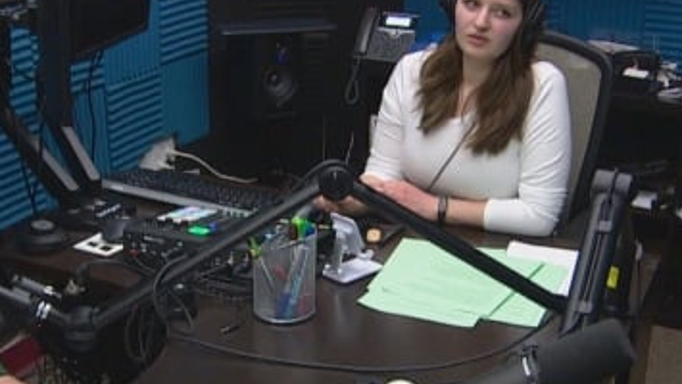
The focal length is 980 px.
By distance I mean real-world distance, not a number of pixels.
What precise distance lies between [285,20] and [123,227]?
86.5 inches

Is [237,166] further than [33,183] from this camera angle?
Yes

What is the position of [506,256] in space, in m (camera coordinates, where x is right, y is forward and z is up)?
(0.34, 2.03, -0.13)

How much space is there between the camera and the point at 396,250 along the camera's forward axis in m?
2.03

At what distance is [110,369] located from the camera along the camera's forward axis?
89.3 inches

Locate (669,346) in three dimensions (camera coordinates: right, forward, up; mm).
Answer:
(1169, 3443, -550)

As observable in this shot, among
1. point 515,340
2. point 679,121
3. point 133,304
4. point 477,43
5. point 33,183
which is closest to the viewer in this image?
point 133,304

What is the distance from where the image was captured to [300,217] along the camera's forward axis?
1867mm

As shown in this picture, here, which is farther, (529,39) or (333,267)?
(529,39)

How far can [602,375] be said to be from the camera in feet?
3.52

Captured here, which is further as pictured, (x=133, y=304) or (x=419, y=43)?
(x=419, y=43)

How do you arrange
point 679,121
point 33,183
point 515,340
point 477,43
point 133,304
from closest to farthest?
point 133,304
point 515,340
point 477,43
point 33,183
point 679,121

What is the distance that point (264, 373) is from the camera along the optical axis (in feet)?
5.12

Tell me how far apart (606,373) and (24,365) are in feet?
7.97

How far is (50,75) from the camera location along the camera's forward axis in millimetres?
2234

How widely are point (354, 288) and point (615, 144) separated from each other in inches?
98.5

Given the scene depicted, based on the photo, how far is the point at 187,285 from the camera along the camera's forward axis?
5.92 ft

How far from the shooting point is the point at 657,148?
4.00m

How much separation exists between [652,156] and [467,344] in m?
2.63

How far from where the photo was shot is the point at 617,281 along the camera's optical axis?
5.34 ft

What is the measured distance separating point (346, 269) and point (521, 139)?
0.65 m

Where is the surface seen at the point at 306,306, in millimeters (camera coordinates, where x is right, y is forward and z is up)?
(-61, 1738, -204)

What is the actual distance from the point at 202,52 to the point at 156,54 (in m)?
0.34
